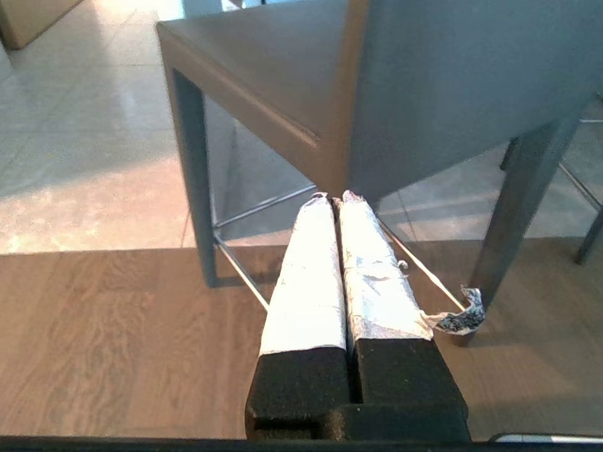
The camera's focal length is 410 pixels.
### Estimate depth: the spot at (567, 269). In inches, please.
40.0

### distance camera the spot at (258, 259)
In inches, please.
39.7

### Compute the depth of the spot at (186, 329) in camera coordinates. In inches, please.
33.7

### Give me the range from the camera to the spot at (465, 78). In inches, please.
12.3

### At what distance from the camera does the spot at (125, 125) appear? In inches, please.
57.6

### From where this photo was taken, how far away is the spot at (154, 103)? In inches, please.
62.4

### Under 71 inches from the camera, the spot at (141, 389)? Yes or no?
Yes.

